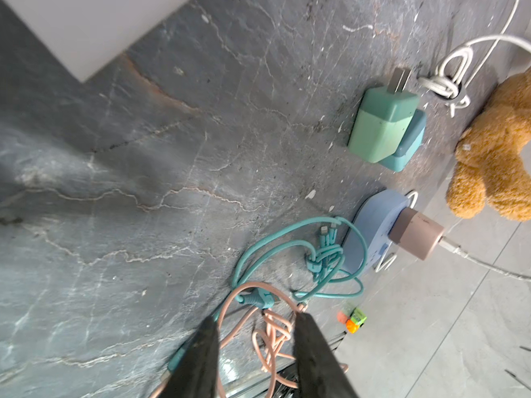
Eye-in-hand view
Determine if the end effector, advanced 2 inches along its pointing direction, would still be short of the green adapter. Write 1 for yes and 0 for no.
1
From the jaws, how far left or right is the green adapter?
3.5 inches to the right
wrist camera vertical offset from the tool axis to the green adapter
1.8 inches up
